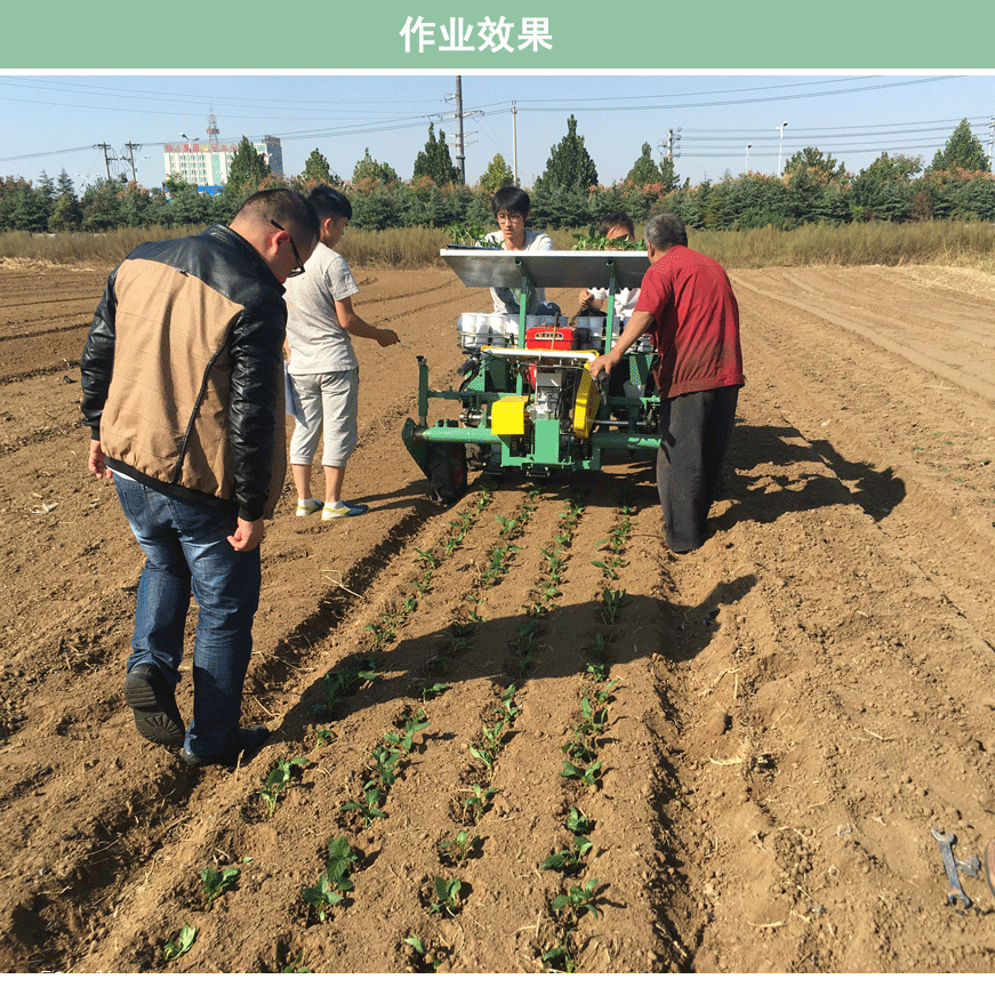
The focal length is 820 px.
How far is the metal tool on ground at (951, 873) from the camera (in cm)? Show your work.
Opposite edges: (943, 833), (963, 908)
Real size ≈ 24.7 cm
Size in pixels = sqrt((963 - 943)^2 + (908 - 833)^2) = 78 px
Depth = focal length * real size / size in pixels = 820 * 24.7 / 78 = 259.7 cm
